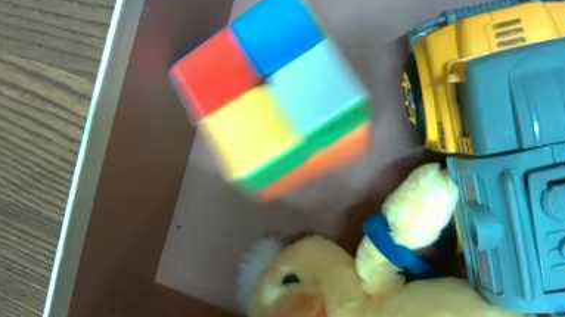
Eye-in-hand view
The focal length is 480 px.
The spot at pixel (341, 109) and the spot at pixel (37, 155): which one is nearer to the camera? The spot at pixel (341, 109).
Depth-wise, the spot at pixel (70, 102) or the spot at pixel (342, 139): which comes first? The spot at pixel (342, 139).
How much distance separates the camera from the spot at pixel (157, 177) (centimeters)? 19.1 centimeters.
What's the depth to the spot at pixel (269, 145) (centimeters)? 15.7 centimeters.
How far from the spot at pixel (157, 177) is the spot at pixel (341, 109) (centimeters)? 8.1 centimeters.
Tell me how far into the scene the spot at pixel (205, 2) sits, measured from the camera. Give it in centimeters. 18.0 centimeters.
